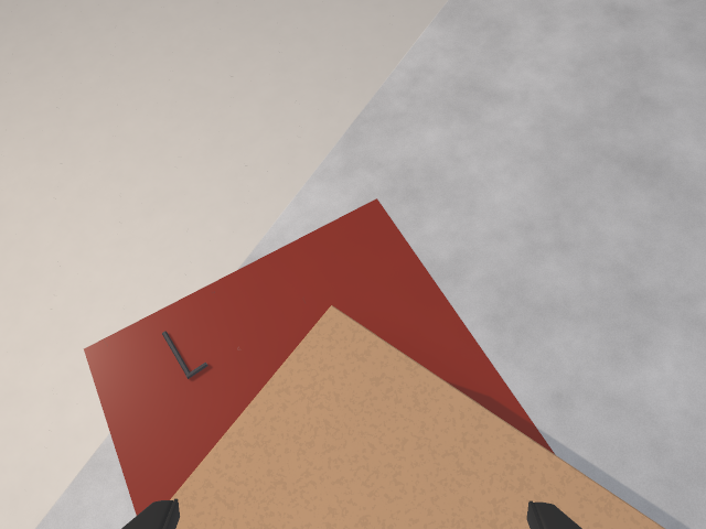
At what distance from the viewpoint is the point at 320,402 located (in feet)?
1.12

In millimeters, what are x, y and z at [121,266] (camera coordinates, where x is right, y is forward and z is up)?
(-591, 1576, -4)

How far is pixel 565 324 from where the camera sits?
41.7cm

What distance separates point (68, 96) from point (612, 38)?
178.7 centimetres

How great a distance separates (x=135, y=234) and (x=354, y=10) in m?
0.97

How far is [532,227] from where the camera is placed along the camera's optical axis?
1.497 ft

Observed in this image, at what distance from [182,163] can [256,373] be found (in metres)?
1.40

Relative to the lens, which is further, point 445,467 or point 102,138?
point 102,138

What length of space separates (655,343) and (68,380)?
1365mm

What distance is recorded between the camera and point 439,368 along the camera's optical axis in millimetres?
413

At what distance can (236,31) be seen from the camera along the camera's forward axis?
1955 millimetres

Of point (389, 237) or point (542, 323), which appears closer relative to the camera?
point (542, 323)

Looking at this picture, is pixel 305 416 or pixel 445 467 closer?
pixel 445 467

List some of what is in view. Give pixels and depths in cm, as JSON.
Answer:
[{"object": "hex key", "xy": [180, 358], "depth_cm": 43.6}]

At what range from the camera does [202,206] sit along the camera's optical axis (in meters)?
1.64

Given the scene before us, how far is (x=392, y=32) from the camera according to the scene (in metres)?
1.87

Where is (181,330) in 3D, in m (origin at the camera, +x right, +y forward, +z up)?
(-0.125, 0.450, -0.048)

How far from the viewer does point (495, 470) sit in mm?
314
